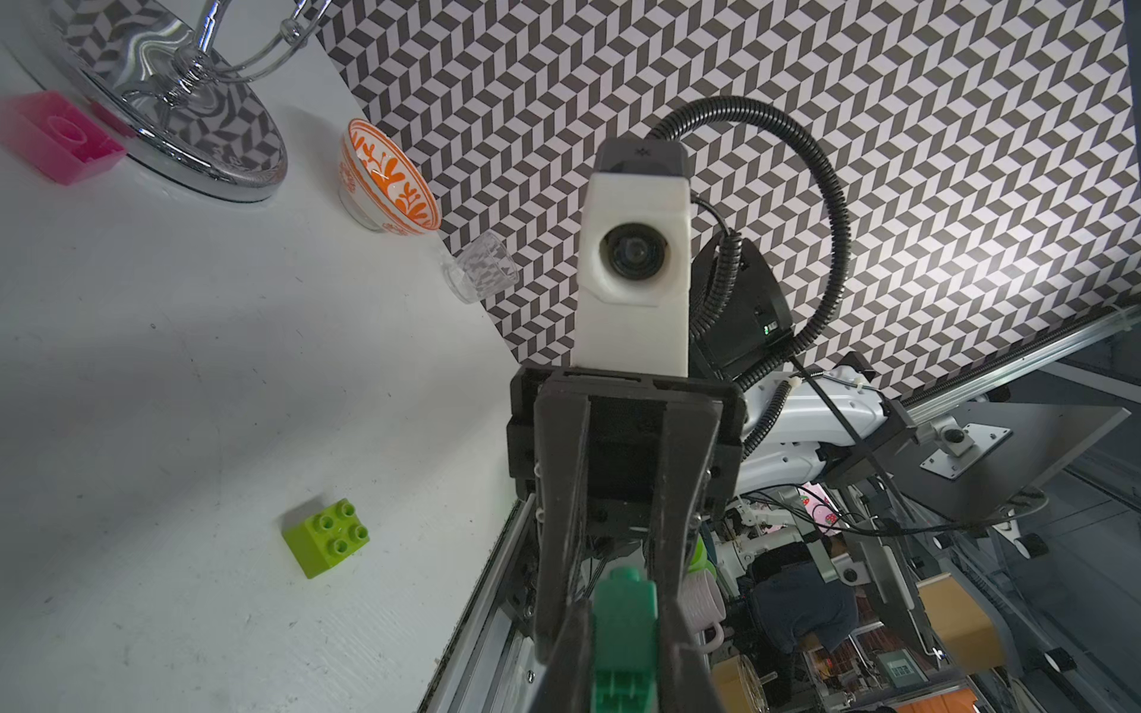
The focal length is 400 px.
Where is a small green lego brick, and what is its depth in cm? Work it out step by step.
Pixel: (330, 536)
Opposite edges: (314, 515), (341, 560)
Size in pixels = √((341 - 314)² + (560 - 515)²) = 52 px
Real size ≈ 3.1 cm
Distance from the camera = focal length × real size / size in pixels = 400 × 3.1 / 52 = 23.8 cm
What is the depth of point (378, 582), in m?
0.281
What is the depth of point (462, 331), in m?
0.548
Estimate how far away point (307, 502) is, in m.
0.261
